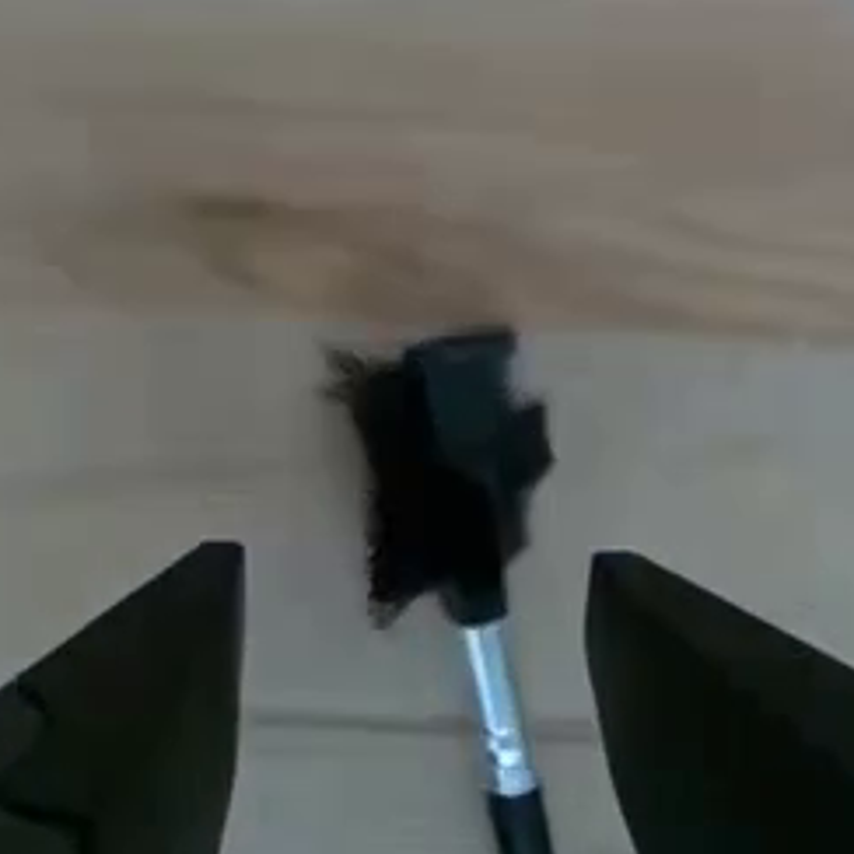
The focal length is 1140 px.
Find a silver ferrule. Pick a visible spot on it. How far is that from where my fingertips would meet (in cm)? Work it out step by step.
Where the fingertips would meet: pixel (424, 594), depth ≈ 10.9 cm
Silver ferrule: pixel (488, 638), depth ≈ 12.6 cm
Ahead = object depth − fingertip depth = 12.6 − 10.9 = 1.7 cm
Right of the fingertips ≈ 0.9 cm
Down from the fingertips ≈ 0.8 cm
Straight-line distance = √(ahead² + right² + down²) = √(1.7² + 0.9² + 0.8²) = 2.1 cm
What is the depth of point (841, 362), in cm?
12.2
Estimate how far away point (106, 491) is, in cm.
12.0
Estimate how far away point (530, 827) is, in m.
0.130
